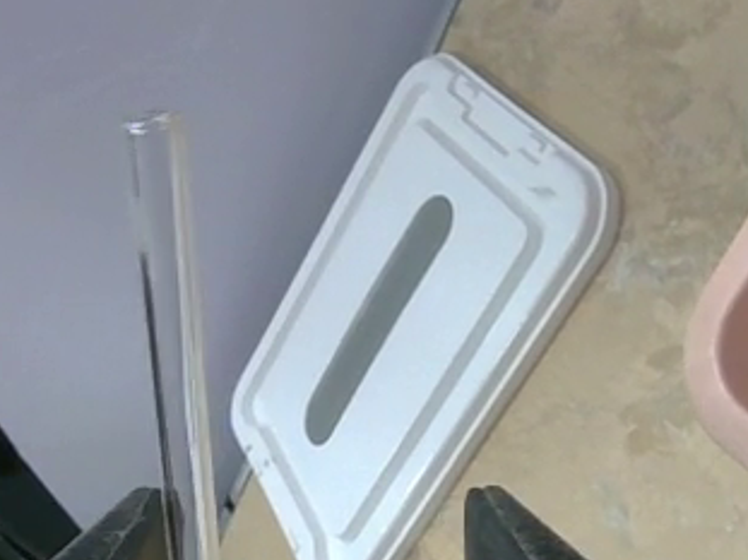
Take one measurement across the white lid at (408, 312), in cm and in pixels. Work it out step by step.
Physical size ≈ 28.4 cm
Endpoints: (276, 515), (533, 120)
Size in pixels = √((533 − 276)² + (515 − 120)²) = 471 px
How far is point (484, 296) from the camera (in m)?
0.54
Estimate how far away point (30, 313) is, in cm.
67.4
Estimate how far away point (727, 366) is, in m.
0.26
